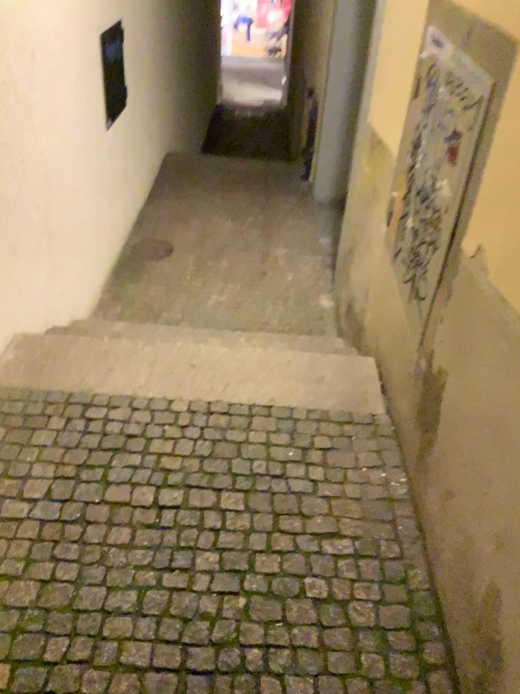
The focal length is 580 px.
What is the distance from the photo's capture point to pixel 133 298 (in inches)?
136

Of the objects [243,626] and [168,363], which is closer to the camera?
[243,626]

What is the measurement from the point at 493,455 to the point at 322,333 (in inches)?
84.5

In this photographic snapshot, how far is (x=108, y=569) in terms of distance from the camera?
1.40 m

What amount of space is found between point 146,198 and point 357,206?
232 cm

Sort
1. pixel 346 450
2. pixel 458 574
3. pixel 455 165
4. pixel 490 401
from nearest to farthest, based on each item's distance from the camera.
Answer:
pixel 490 401, pixel 458 574, pixel 455 165, pixel 346 450

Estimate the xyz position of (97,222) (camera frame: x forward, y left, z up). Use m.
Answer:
(3.28, 0.92, 0.67)

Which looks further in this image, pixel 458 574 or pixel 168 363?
pixel 168 363

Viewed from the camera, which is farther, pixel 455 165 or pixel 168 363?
pixel 168 363

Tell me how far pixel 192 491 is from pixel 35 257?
129 centimetres

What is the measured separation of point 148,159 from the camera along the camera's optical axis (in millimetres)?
4691

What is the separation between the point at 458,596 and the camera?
126cm

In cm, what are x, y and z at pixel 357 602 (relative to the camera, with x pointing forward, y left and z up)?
(136, -23, -62)

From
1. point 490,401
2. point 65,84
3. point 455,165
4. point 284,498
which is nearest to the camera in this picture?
point 490,401

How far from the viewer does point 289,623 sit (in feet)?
4.29

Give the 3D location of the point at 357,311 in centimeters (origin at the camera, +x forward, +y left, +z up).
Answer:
(277, -47, 13)

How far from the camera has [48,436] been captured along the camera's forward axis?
1.78m

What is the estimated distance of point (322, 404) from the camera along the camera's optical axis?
1.99m

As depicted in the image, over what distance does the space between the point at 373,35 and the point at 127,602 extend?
2.63 meters

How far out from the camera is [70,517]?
1.52m

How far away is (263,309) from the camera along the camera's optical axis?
3.45 metres

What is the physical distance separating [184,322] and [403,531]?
6.48 feet

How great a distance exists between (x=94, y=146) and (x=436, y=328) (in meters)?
2.32
